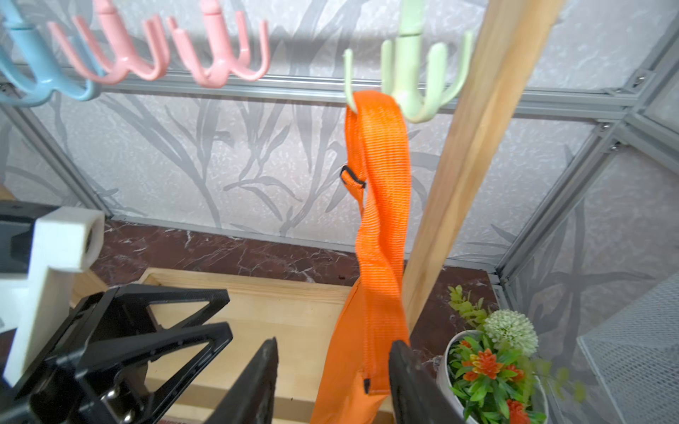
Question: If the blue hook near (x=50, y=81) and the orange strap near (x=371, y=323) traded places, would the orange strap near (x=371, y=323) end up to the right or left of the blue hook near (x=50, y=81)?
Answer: left

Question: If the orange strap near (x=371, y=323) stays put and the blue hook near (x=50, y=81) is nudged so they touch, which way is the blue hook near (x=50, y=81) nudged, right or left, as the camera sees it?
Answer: right

